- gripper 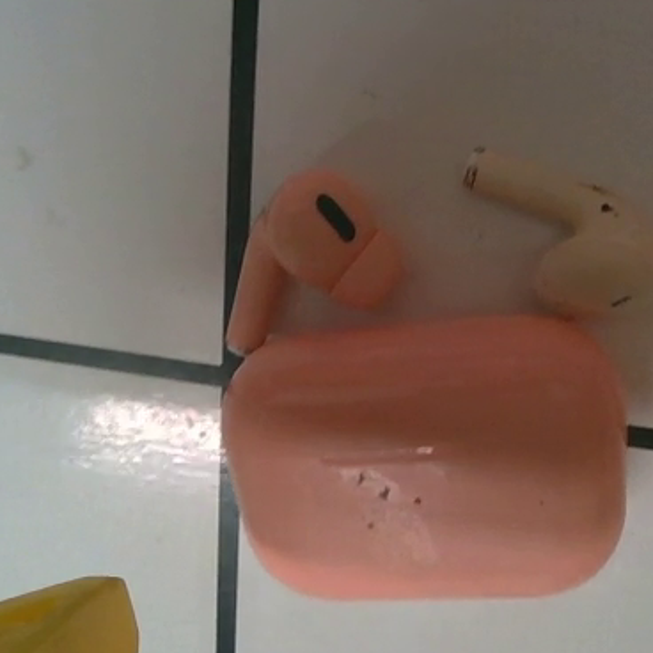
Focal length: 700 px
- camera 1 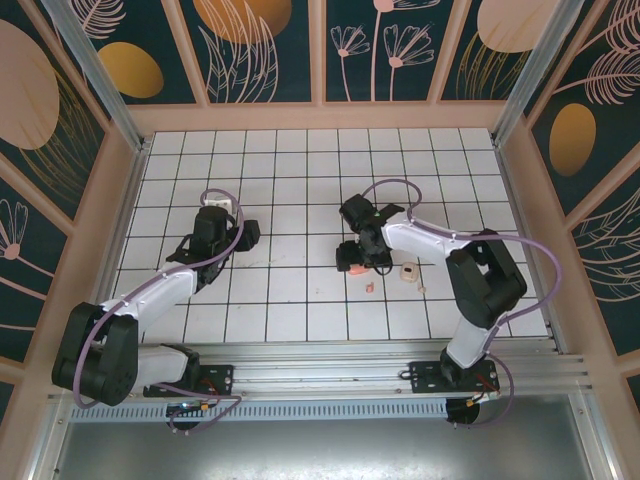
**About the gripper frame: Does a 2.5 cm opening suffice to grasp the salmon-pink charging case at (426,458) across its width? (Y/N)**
N

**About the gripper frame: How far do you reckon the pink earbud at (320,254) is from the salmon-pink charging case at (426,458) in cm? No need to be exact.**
~3 cm

